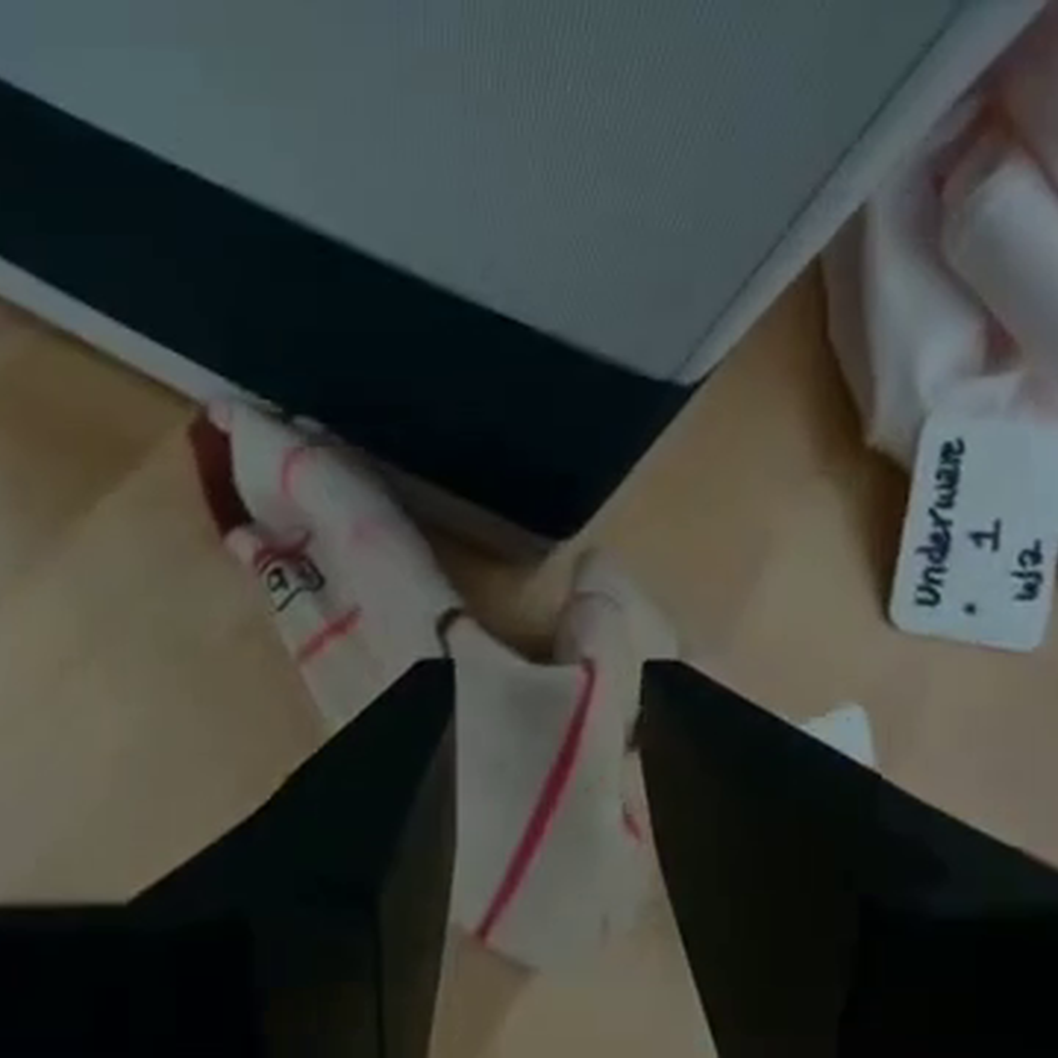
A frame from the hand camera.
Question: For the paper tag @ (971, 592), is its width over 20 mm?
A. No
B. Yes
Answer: B

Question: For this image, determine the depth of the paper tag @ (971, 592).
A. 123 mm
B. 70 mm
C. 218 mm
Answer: C

